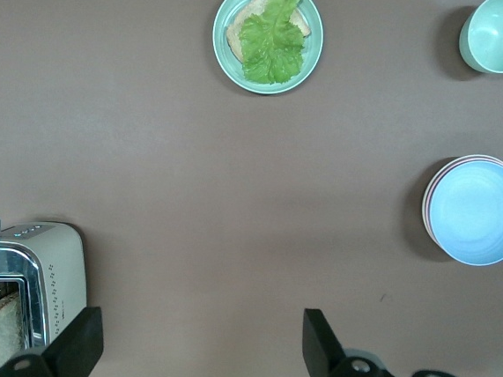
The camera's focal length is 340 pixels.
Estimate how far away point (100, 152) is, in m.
0.64
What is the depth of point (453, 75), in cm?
64.5
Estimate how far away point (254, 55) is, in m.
0.59
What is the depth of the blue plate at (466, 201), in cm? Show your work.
True size ≈ 19.2 cm
Edge pixels: (466, 163), (466, 263)
Size in pixels = 263 − 163 = 100 px
Distance = focal length × true size ÷ size in pixels = 340 × 19.2 ÷ 100 = 65.3 cm
